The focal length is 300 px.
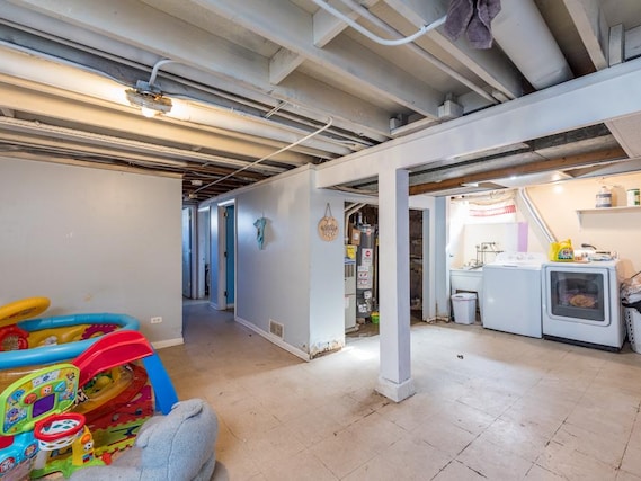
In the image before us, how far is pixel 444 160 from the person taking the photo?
2.41 metres

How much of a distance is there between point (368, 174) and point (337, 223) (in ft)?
3.27

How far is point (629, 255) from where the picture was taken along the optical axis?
391 cm

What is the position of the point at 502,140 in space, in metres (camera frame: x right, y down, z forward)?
(1.18, -0.65, 1.92)

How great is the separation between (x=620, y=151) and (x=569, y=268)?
1.96 meters

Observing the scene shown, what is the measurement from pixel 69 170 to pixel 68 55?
2.42m

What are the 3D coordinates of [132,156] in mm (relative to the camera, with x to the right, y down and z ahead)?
(-1996, -899, 3225)

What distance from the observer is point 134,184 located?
3.76 metres

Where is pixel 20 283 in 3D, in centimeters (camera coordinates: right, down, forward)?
(-312, 45, 318)

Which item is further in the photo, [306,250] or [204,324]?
[204,324]

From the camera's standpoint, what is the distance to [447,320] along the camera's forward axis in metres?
4.90

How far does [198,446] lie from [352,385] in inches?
60.7

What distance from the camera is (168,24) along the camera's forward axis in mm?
1427

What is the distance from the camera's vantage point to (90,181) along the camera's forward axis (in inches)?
139

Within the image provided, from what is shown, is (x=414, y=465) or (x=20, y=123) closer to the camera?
(x=414, y=465)

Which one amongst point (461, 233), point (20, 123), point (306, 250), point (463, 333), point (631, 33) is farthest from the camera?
point (461, 233)

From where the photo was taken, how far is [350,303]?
15.0 feet

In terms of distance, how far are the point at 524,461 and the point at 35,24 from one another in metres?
3.40

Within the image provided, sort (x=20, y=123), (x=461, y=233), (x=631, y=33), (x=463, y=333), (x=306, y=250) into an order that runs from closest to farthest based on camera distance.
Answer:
(x=631, y=33) → (x=20, y=123) → (x=306, y=250) → (x=463, y=333) → (x=461, y=233)

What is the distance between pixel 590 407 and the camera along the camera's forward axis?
2.33 meters

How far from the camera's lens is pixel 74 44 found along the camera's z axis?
1.50 meters

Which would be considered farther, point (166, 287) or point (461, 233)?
point (461, 233)

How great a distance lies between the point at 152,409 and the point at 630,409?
146 inches
